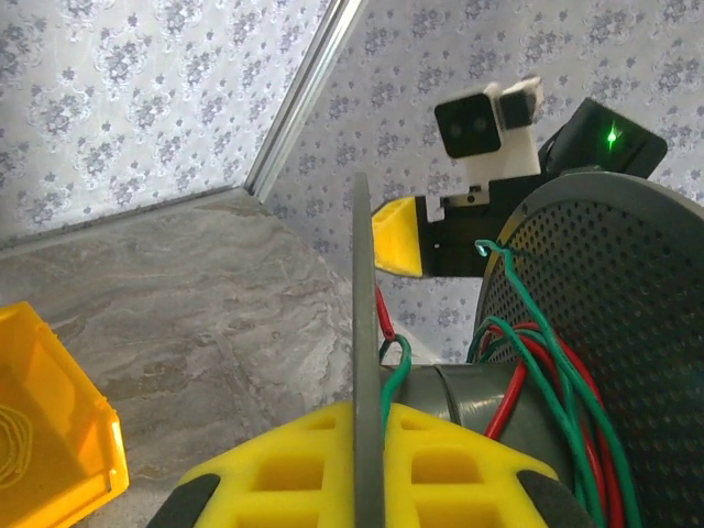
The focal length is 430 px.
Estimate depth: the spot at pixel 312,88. 79.6 centimeters
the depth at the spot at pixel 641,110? 61.5 centimeters
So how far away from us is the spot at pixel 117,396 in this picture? 43.8 centimeters
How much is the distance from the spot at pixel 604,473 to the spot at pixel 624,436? 1.0 centimeters
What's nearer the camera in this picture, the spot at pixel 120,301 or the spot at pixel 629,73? the spot at pixel 120,301
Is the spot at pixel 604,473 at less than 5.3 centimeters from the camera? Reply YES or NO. NO
